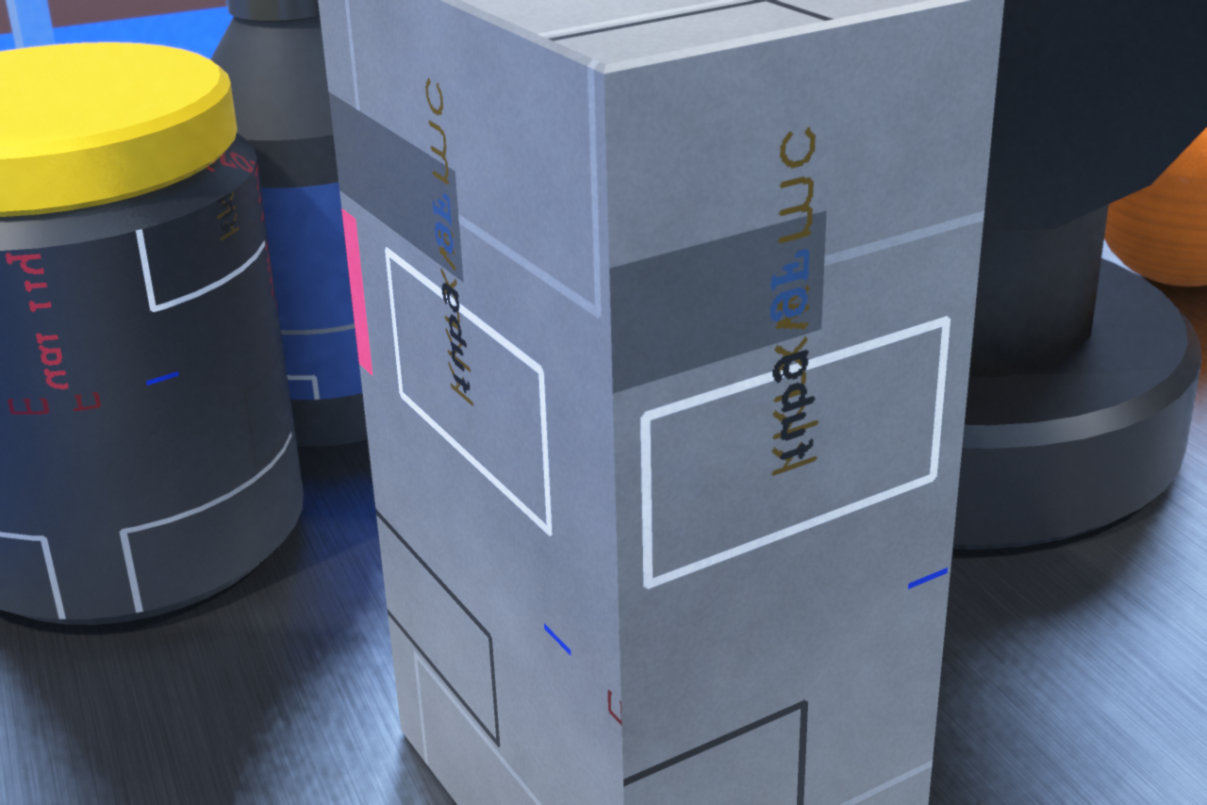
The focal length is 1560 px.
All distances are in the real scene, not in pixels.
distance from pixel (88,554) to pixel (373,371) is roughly eleven centimetres
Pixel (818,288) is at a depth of twenty-one centimetres.
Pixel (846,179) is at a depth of twenty-one centimetres.
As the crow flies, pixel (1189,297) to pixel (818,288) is thirty-four centimetres.
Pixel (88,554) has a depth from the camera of thirty-five centimetres.
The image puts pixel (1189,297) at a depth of fifty-one centimetres.
